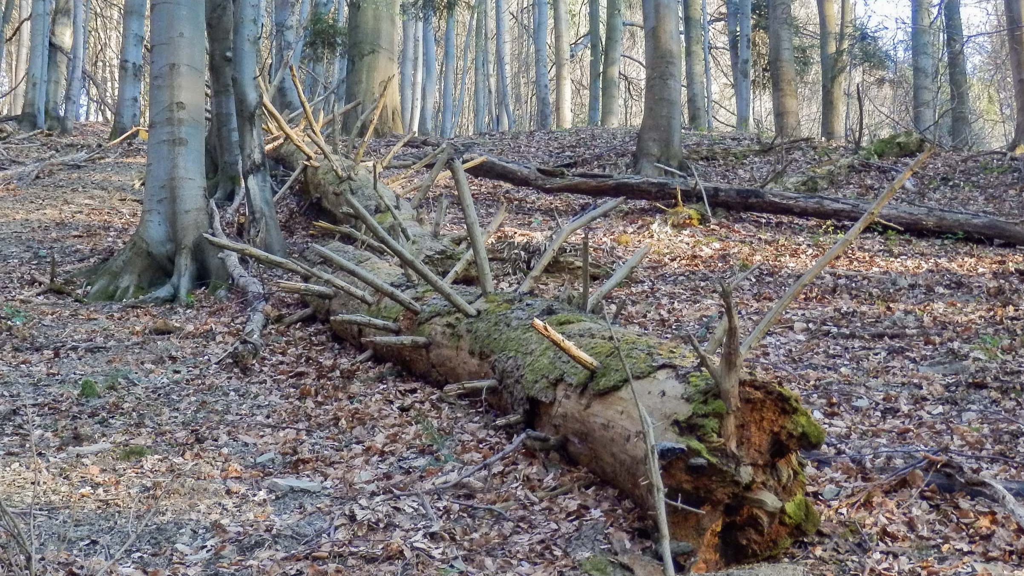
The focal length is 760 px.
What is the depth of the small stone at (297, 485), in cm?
409.4
